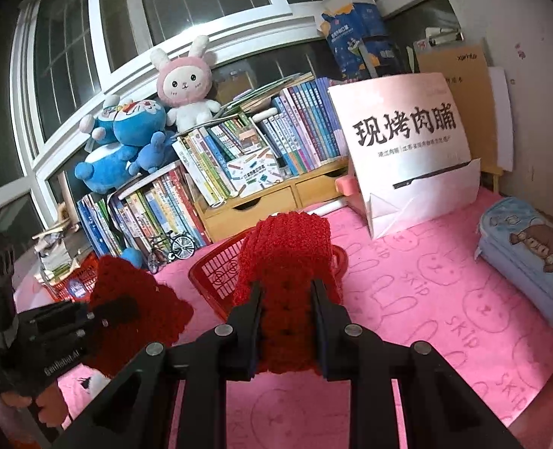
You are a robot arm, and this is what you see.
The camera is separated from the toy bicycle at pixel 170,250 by 59 cm.
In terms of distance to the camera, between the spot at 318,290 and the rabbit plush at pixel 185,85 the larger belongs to the rabbit plush at pixel 185,85.
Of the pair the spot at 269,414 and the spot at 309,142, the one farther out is the spot at 309,142.
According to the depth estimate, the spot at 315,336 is 9 cm from the camera.
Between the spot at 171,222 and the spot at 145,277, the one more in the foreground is the spot at 145,277.
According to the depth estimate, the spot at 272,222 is 16 cm from the camera.
